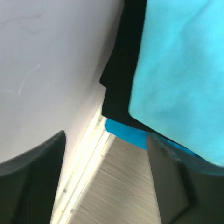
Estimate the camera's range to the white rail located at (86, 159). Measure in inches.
Approximately 14.8 inches.
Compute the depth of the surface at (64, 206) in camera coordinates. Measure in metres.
Maybe 0.357 metres.
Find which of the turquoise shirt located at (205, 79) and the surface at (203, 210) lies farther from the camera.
The turquoise shirt located at (205, 79) is further.
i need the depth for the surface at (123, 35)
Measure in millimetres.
The surface at (123, 35) sits about 225 millimetres away.
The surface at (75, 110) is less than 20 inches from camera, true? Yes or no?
Yes.
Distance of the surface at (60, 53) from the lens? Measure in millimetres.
About 178 millimetres from the camera.
